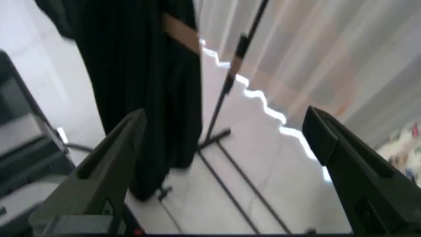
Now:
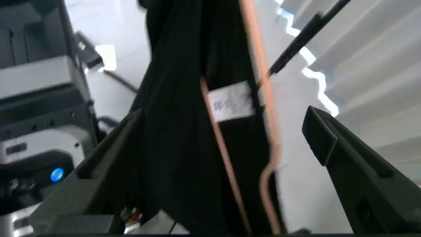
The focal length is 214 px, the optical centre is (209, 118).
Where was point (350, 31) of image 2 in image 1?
[273, 47]
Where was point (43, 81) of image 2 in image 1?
[12, 141]
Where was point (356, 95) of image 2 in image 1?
[298, 93]
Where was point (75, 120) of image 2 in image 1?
[53, 170]
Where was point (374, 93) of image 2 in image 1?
[311, 87]
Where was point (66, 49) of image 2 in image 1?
[29, 107]
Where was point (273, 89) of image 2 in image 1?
[231, 112]
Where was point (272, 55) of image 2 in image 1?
[220, 85]
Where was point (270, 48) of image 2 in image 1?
[215, 79]
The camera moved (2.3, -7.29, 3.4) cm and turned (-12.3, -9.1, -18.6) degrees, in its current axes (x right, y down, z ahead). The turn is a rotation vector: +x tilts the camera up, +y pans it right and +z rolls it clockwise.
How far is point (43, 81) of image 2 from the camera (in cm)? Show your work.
Match in image 1: (12, 141)
Lens distortion: small
Corrected for the turn = (12, 141) rotated by (12.3, 9.1, 18.6) degrees = (72, 42)
Parallax in y = 42 - 81 = -39 px
Pixels from centre = 42 - 118 = -76 px
Depth = (focal length · move down - pixels from centre · move ahead) / parallax = (214 · (-7.29) - (-76) · 3.4) / (-39) = (-1560.06 - (-258.4)) / (-39) = -1301.66 / (-39) = 33.4 cm
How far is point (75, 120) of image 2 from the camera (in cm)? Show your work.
Match in image 1: (53, 170)
Lens distortion: small
Corrected for the turn = (53, 170) rotated by (12.3, 9.1, 18.6) degrees = (100, 79)
Parallax in y = 79 - 120 = -41 px
Pixels from centre = 79 - 118 = -39 px
Depth = (focal length · move down - pixels from centre · move ahead) / parallax = (214 · (-7.29) - (-39) · 3.4) / (-41) = (-1560.06 - (-132.6)) / (-41) = -1427.46 / (-41) = 34.8 cm
